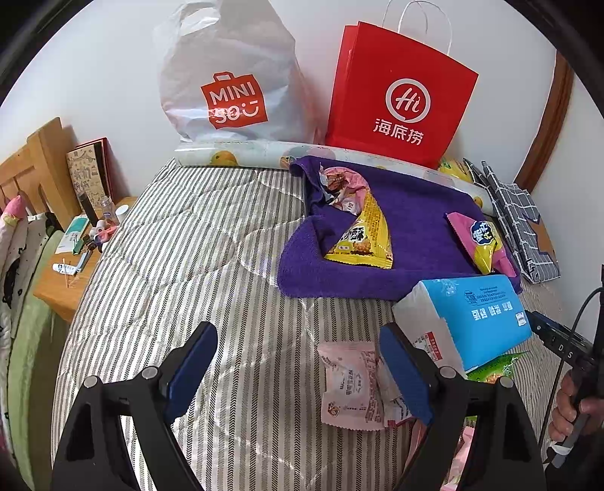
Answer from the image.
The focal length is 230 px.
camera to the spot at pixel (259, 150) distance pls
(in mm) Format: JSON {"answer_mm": 316}
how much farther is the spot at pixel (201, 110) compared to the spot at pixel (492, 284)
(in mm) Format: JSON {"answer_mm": 103}
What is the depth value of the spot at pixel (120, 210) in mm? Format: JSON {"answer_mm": 398}
